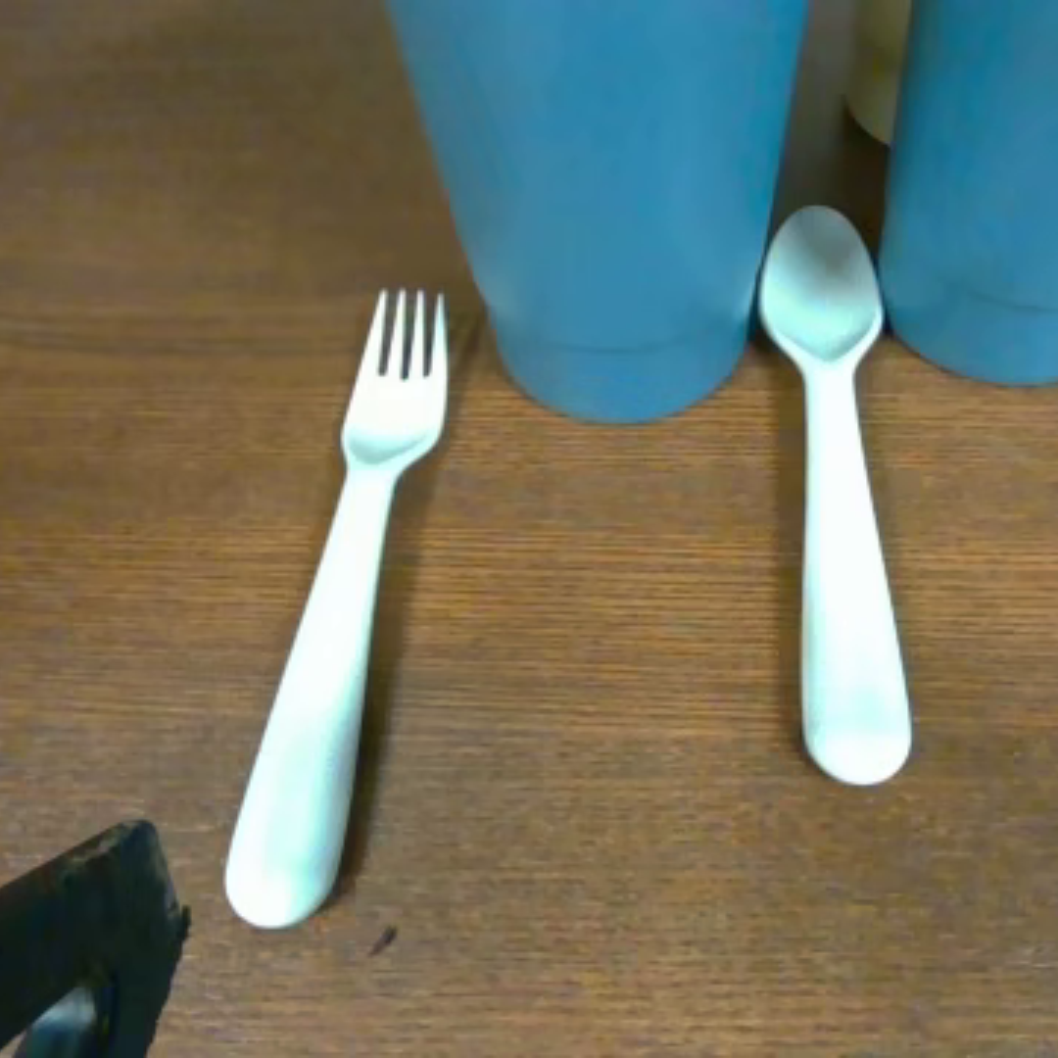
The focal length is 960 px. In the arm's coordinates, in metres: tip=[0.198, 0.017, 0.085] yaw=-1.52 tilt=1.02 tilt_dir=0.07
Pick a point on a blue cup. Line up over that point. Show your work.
Blue cup: at (601, 104)
Where the gripper would land: (654, 991)
Error right in the picture ≈ -0.006 m
Error up in the picture ≈ 0.131 m
Picture right, in the arm's axes = (cos(yaw), sin(yaw)) = (cos(-1.52), sin(-1.52)) = (0.051, -0.999)
Picture up, in the arm's axes = (-sin(yaw), cos(yaw)) = (0.999, 0.051)
Move = error right * picture right + error up * picture up = -0.006 * (0.051, -0.999) + 0.131 * (0.999, 0.051) = (0.131, 0.013) m
New position = tip + move = (0.198, 0.017) + (0.131, 0.013) = (0.329, 0.030) m
Distance to move = sqrt(0.131^2 + 0.013^2) = 0.132 m
Lined up already (within 0.02 m)? 0.132 >= 0.02, so no
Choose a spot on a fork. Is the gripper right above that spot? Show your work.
Fork: at (295, 809)
Where the gripper would land: (654, 991)
Error right in the picture ≈ -0.070 m
Error up in the picture ≈ 0.032 m
Picture right, in the arm's axes = (cos(yaw), sin(yaw)) = (cos(-1.52), sin(-1.52)) = (0.051, -0.999)
Picture up, in the arm's axes = (-sin(yaw), cos(yaw)) = (0.999, 0.051)
Move = error right * picture right + error up * picture up = -0.070 * (0.051, -0.999) + 0.032 * (0.999, 0.051) = (0.028, 0.072) m
New position = tip + move = (0.198, 0.017) + (0.028, 0.072) = (0.226, 0.089) m
Distance to move = sqrt(0.028^2 + 0.072^2) = 0.077 m
Lined up (within 0.02 m)? 0.077 >= 0.02, so no
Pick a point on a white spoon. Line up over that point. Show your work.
White spoon: at (824, 318)
Where the gripper would land: (654, 991)
Error right in the picture ≈ 0.046 m
Error up in the picture ≈ 0.162 m
Picture right, in the arm's axes = (cos(yaw), sin(yaw)) = (cos(-1.52), sin(-1.52)) = (0.051, -0.999)
Picture up, in the arm's axes = (-sin(yaw), cos(yaw)) = (0.999, 0.051)
Move = error right * picture right + error up * picture up = 0.046 * (0.051, -0.999) + 0.162 * (0.999, 0.051) = (0.164, -0.038) m
New position = tip + move = (0.198, 0.017) + (0.164, -0.038) = (0.362, -0.021) m
Distance to move = sqrt(0.164^2 + (-0.038)^2) = 0.168 m
Lined up already (within 0.02 m)? 0.168 >= 0.02, so no
